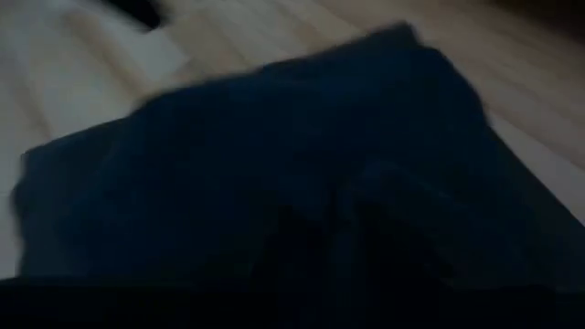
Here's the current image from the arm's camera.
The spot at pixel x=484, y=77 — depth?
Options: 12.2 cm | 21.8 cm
21.8 cm
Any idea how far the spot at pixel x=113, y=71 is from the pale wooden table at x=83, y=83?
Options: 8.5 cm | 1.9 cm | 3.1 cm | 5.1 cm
3.1 cm
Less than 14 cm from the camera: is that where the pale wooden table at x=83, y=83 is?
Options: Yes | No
No
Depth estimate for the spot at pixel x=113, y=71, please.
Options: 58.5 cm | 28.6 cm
28.6 cm
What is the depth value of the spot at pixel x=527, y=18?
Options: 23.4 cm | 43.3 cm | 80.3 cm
23.4 cm
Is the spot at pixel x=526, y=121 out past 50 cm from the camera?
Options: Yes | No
No
